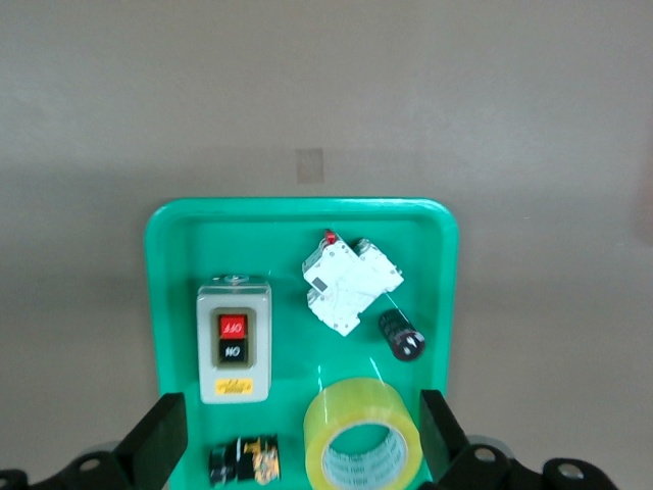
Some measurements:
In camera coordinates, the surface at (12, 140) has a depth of 312 millimetres.
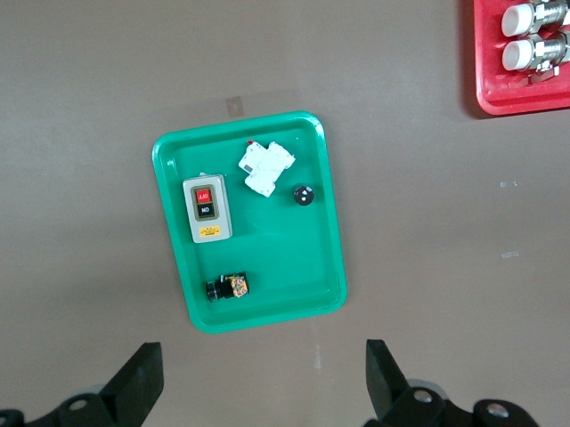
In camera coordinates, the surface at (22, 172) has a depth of 538 millimetres.
